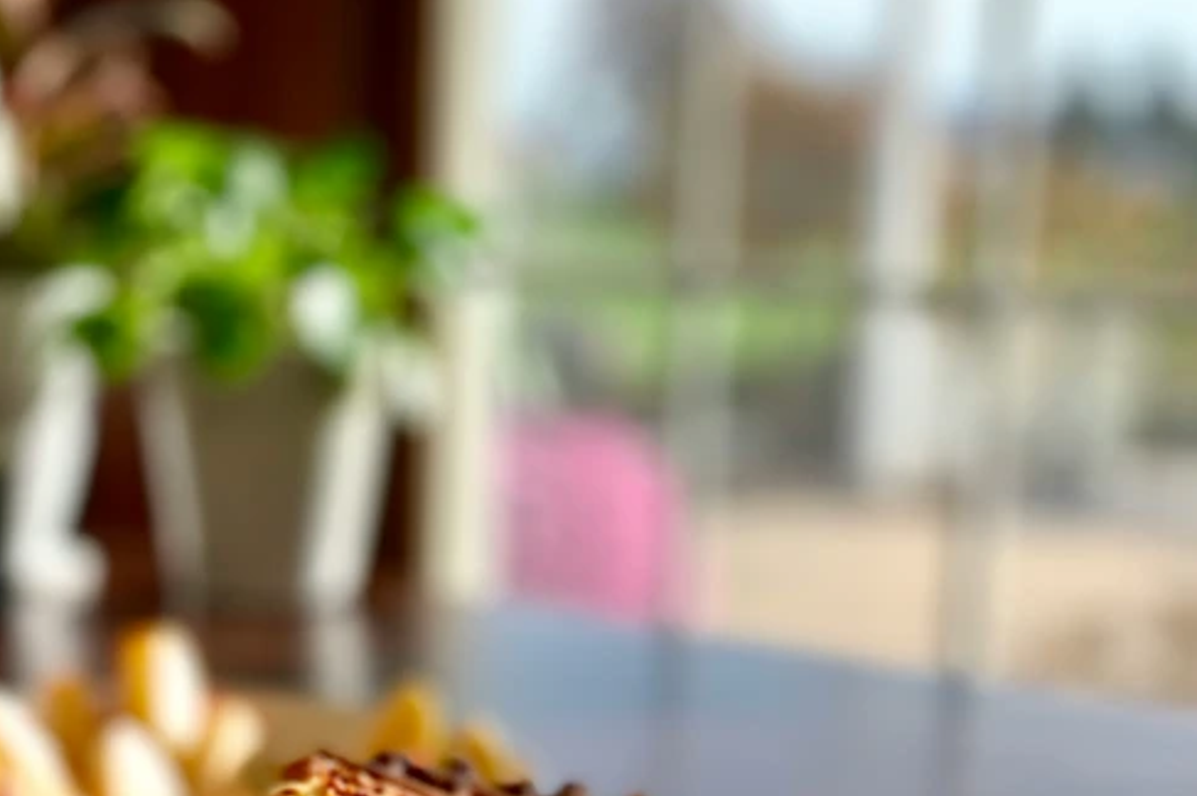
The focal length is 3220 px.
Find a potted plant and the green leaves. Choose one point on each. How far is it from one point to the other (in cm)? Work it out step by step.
Potted plant: pixel (269, 350), depth ≈ 129.7 cm
Green leaves: pixel (269, 254), depth ≈ 129.0 cm
Difference across the image ≈ 3.7 cm
Depth difference = 129.7 - 129.0 = 0.7 cm
Straight-line distance = sqrt(difference across the image^2 + depth difference^2) = sqrt(3.7^2 + 0.7^2) = 3.8 cm
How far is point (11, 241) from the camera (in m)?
1.298
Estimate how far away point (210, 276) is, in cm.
127.8
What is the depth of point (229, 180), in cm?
132.2
